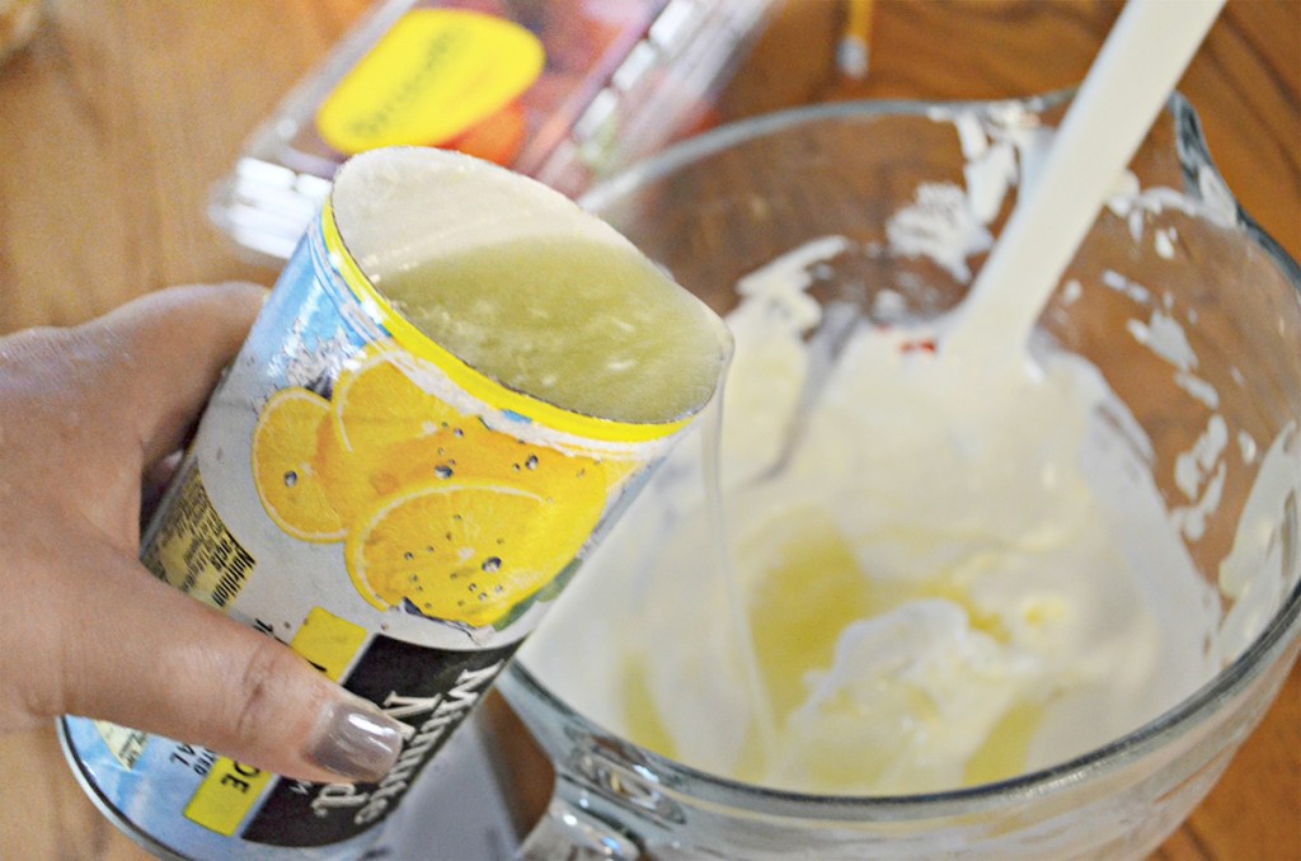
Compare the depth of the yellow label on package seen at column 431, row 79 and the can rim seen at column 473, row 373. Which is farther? the yellow label on package
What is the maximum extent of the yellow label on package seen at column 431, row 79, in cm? 6.5 cm
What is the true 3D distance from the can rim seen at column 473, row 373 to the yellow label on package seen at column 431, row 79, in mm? 271 mm
